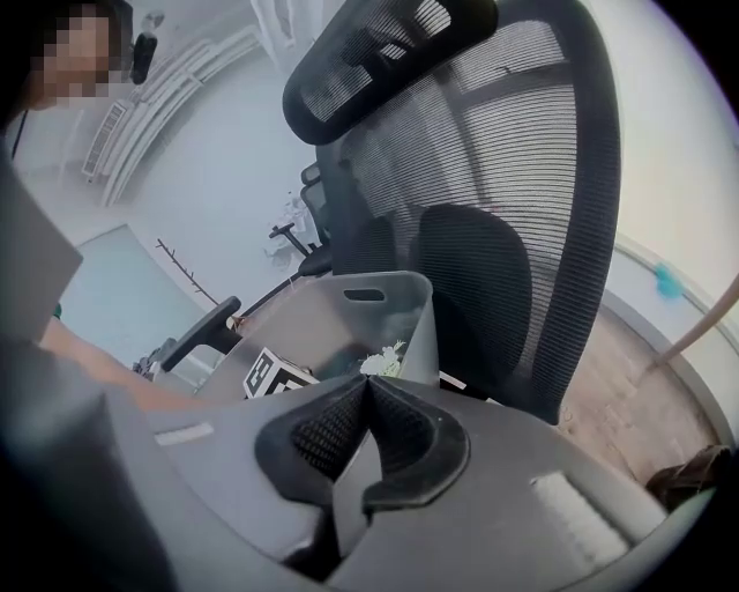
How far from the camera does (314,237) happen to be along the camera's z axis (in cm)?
158.3

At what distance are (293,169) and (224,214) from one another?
97.5 centimetres

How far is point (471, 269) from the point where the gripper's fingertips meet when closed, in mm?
157

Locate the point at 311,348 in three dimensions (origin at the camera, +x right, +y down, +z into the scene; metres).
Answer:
(-0.123, 0.127, 0.346)

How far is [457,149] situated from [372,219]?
0.16 m

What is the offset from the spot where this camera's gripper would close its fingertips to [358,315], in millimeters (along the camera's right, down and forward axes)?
(-14, -2, 223)

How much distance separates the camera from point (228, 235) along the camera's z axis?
173.1 centimetres

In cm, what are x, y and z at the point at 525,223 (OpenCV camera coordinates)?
(14.6, -6.0, 12.4)

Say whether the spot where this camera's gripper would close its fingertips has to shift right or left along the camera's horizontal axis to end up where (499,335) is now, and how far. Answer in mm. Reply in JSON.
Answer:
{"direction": "right", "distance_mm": 154}

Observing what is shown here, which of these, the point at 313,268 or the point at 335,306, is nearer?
the point at 335,306

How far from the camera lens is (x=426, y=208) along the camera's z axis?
199 millimetres

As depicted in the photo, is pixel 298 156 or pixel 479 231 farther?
pixel 298 156

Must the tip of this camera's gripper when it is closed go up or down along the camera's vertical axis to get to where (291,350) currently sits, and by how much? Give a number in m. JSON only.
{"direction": "down", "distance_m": 0.071}

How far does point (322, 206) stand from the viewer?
4.316 feet

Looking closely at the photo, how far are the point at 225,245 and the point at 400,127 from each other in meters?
2.45

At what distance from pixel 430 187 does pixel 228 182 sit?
2338 millimetres

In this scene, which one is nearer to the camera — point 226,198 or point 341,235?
point 341,235

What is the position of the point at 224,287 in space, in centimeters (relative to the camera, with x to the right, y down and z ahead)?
(-201.9, -1.5, 202.1)

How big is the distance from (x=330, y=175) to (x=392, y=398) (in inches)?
15.41

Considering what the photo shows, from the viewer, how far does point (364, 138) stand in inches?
9.10

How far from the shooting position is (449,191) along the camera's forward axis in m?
0.17

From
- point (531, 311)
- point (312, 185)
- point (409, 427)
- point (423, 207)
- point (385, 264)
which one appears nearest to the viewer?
point (409, 427)

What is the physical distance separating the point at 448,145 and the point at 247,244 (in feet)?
7.76

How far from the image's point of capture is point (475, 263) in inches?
6.75

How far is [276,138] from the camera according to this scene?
1.38 metres

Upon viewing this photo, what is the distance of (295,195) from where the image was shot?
1.75m

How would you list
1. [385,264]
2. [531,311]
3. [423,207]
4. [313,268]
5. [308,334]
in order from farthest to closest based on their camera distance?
[313,268] > [308,334] > [385,264] > [423,207] > [531,311]
